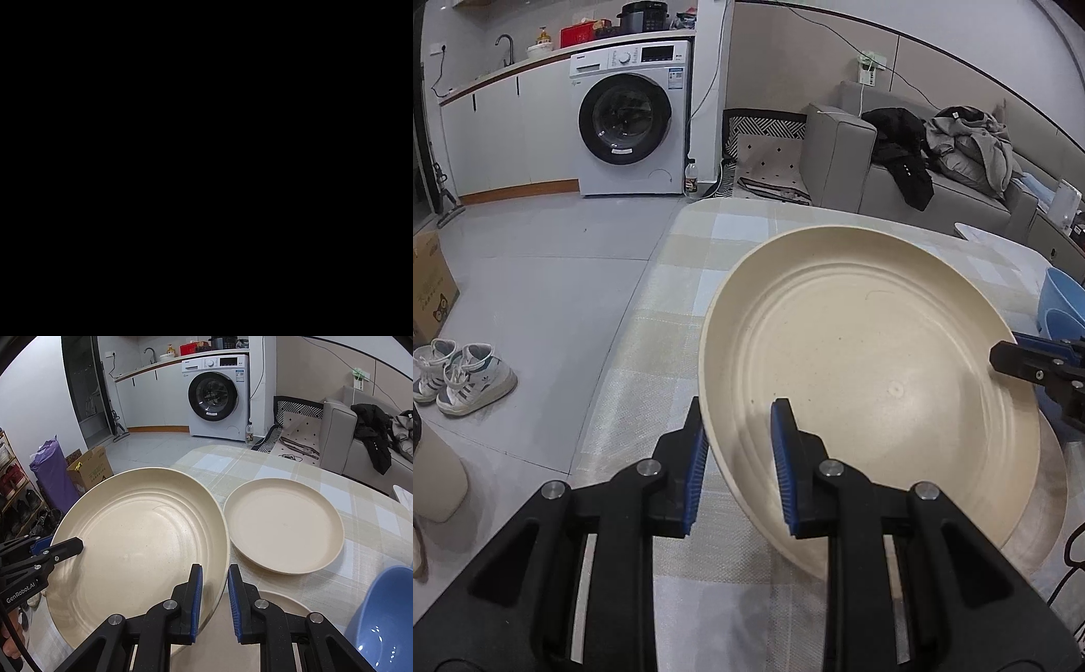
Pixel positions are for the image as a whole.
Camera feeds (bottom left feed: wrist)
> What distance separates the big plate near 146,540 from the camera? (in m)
0.185 meters
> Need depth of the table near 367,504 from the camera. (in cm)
30.4 centimeters
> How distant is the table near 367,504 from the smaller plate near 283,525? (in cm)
25.5 centimeters
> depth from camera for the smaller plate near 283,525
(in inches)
11.5 inches
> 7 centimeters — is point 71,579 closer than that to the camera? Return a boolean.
False
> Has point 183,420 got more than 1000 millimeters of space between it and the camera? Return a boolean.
True
